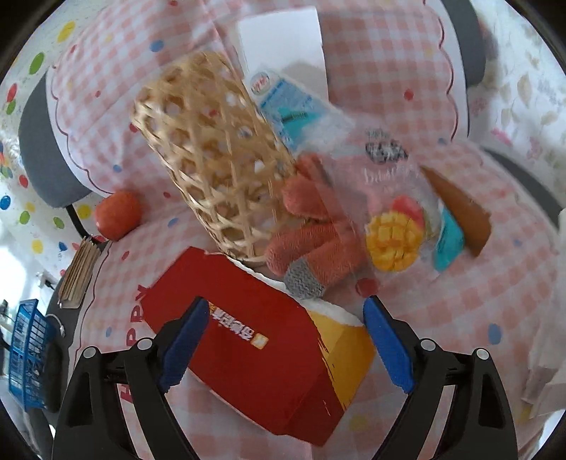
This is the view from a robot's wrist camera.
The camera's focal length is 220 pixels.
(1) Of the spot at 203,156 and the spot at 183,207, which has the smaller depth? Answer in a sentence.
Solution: Of the spot at 203,156 and the spot at 183,207, the lower depth value goes to the spot at 203,156.
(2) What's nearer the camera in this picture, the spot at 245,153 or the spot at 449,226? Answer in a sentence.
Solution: Of the spot at 245,153 and the spot at 449,226, nearest the camera position is the spot at 245,153.
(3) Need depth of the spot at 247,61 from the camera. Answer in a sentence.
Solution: The distance between the lens and the spot at 247,61 is 16.4 centimetres.
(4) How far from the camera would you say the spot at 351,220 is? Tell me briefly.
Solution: The depth at the spot at 351,220 is 11.6 centimetres.
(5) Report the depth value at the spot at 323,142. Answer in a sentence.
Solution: From the look of it, the spot at 323,142 is 12.8 centimetres from the camera.
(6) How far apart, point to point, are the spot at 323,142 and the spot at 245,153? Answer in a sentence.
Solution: The real-world distance between the spot at 323,142 and the spot at 245,153 is approximately 5.3 centimetres.
